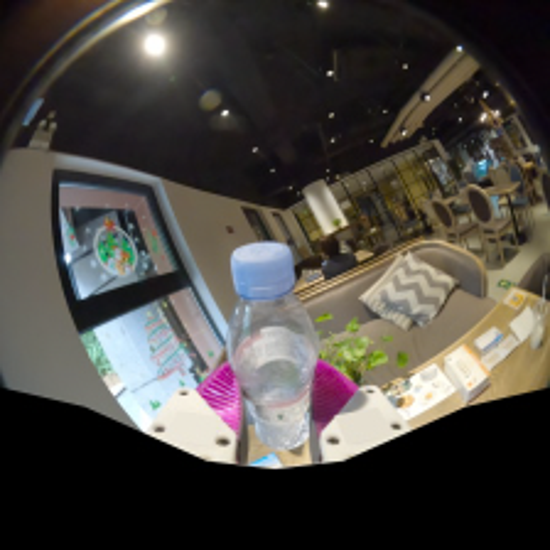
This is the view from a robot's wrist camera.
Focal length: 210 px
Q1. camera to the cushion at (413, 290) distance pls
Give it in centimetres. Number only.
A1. 106.1

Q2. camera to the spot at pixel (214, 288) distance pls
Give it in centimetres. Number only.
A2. 189.2

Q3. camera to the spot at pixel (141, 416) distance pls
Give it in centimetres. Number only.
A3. 76.2

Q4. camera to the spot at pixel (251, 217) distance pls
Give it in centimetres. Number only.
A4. 436.3

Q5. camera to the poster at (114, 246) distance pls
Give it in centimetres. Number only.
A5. 112.0

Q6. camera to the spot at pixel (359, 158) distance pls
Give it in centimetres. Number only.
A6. 518.7

